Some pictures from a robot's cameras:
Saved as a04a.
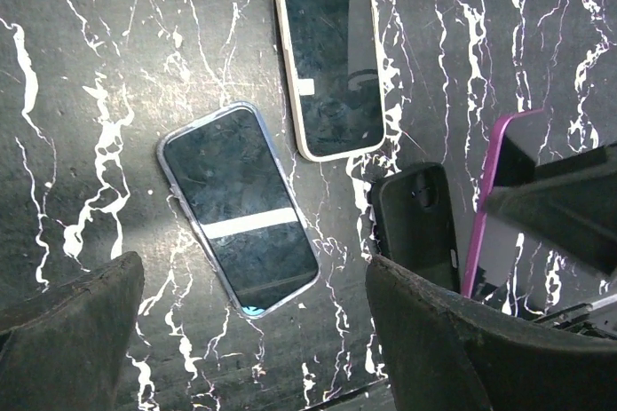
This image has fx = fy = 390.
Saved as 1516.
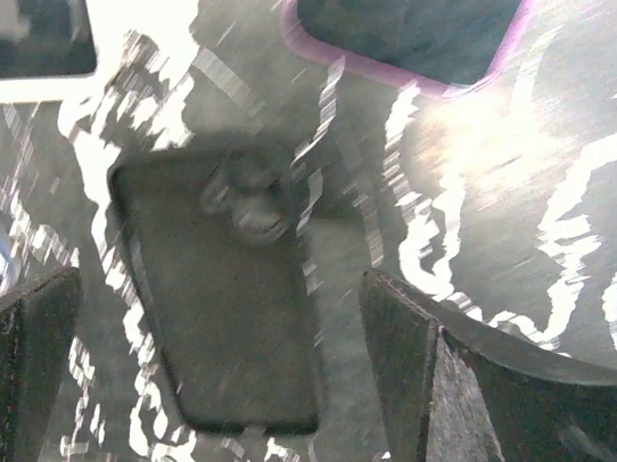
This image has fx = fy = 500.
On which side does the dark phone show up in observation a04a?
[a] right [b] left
a
